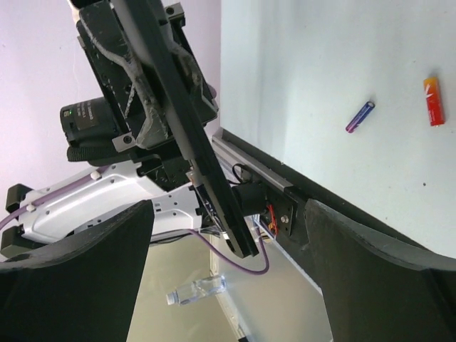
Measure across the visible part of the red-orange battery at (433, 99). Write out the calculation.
Physical size ≈ 4.2 cm
Opposite edges: (429, 77), (438, 124)
Size in the image = √((438 - 429)² + (124 - 77)²) = 48 px
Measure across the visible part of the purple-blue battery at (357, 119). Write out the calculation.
Physical size ≈ 4.3 cm
Opposite edges: (347, 132), (372, 102)
Size in the image = √((372 - 347)² + (132 - 102)²) = 39 px
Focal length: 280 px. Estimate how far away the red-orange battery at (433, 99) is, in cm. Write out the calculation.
Distance from the camera = focal length · physical size / size in the image = 280 · 4.2 / 48 = 24.5 cm
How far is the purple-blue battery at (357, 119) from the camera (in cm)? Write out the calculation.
Distance from the camera = focal length · physical size / size in the image = 280 · 4.3 / 39 = 30.9 cm
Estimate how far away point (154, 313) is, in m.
1.19
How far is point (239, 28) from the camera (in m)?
0.58
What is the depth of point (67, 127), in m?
0.25
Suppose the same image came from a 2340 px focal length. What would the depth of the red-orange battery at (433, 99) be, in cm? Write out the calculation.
Distance from the camera = focal length · physical size / size in the image = 2340 · 4.2 / 48 = 204.8 cm
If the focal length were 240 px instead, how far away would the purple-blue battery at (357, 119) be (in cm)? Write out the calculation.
Distance from the camera = focal length · physical size / size in the image = 240 · 4.3 / 39 = 26.5 cm
